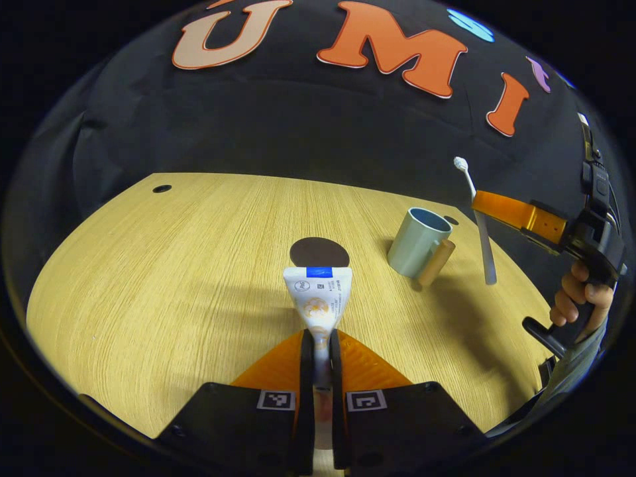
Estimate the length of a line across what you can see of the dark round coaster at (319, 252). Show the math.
Physical size ≈ 9.9 cm
Opposite edges: (289, 252), (346, 252)
Size in the image = 346 − 289 = 57 px
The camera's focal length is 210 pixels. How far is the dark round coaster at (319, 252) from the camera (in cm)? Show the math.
Distance = focal length × physical size ÷ size in the image = 210 × 9.9 ÷ 57 = 36.5 cm
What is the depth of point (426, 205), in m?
0.666
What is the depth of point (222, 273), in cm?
27.9
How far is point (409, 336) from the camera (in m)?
0.238
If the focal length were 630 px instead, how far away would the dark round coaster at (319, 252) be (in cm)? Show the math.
Distance = focal length × physical size ÷ size in the image = 630 × 9.9 ÷ 57 = 109.4 cm
